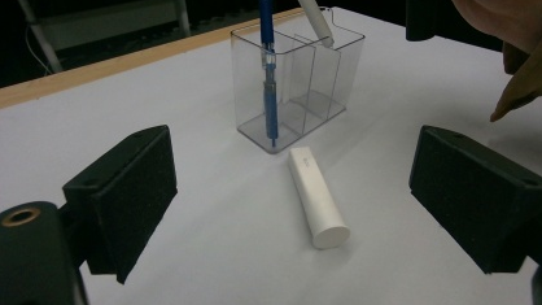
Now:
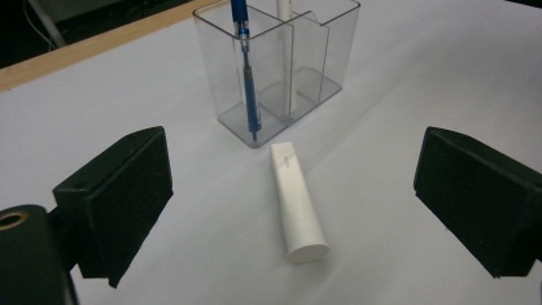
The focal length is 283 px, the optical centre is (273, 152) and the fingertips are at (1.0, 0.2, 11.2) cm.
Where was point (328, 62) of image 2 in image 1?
[337, 84]
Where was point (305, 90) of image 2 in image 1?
[314, 108]
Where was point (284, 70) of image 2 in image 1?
[302, 87]
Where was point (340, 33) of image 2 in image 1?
[347, 59]
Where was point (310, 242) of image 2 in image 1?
[334, 224]
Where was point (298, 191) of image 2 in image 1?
[319, 185]
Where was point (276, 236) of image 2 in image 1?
[300, 226]
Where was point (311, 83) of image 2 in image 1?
[320, 103]
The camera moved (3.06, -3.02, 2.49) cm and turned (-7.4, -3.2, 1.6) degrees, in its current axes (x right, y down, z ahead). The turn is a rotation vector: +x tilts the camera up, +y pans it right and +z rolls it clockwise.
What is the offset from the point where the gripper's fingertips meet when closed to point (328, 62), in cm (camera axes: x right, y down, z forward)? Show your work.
Same point in image 1: (337, 84)
Lens distortion: small
Corrected for the turn = (337, 84) rotated by (7.4, 3.2, -1.6) degrees = (354, 40)
Parallax in x = 354 - 328 = 26 px
Pixels from centre = 354 - 273 = 81 px
Depth = (focal length · move right - pixels from centre · move ahead) / parallax = (283 · 3.06 - 81 · 2.49) / 26 = (865.98 - 201.69) / 26 = 664.29 / 26 = 25.5 cm
Right of the camera = (x - centre x) · depth / focal length = (328 - 273) · 25.5 / 283 = 5.0 cm
Down from the camera = (y - centre y) · depth / focal length = (62 - 152) · 25.5 / 283 = -8.1 cm
From the fingertips = (right, down, depth) - fingertips = (5.0, -8.1, 25.5) - (1.0, 0.2, 11.2) = (4.0, -8.3, 14.3) cm
Between the fingers? no
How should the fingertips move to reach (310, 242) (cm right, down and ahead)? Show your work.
Same point in image 1: (334, 224)
Lens distortion: small
Corrected for the turn = (334, 224) rotated by (7.4, 3.2, -1.6) degrees = (351, 185)
Parallax in y = 185 - 242 = -57 px
Pixels from centre = 185 - 152 = 33 px
Depth = (focal length · move down - pixels from centre · move ahead) / parallax = (283 · (-3.02) - 33 · 2.49) / (-57) = (-854.66 - 82.17) / (-57) = -936.83 / (-57) = 16.4 cm
Right of the camera = (x - centre x) · depth / focal length = (310 - 273) · 16.4 / 283 = 2.1 cm
Down from the camera = (y - centre y) · depth / focal length = (242 - 152) · 16.4 / 283 = 5.2 cm
From the fingertips = (right, down, depth) - fingertips = (2.1, 5.2, 16.4) - (1.0, 0.2, 11.2) = (1.1, 5.0, 5.2) cm
Between the fingers? no
